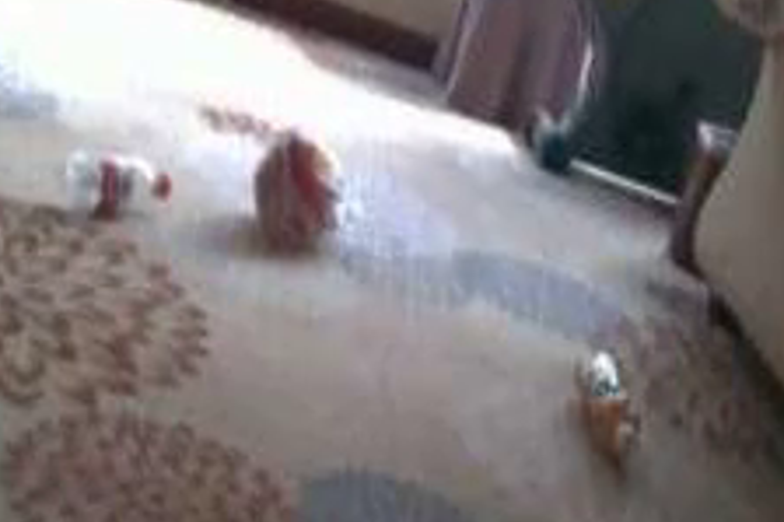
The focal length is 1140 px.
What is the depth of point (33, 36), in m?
2.606
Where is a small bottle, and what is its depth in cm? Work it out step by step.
Pixel: (103, 180)
Opposite edges: (68, 185), (169, 185)
Size in the image = 169 - 68 = 101 px
Real size ≈ 16.7 cm
Depth = focal length × real size / size in the image = 1140 × 16.7 / 101 = 188.5 cm
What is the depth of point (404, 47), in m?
4.065
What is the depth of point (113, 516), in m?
1.082
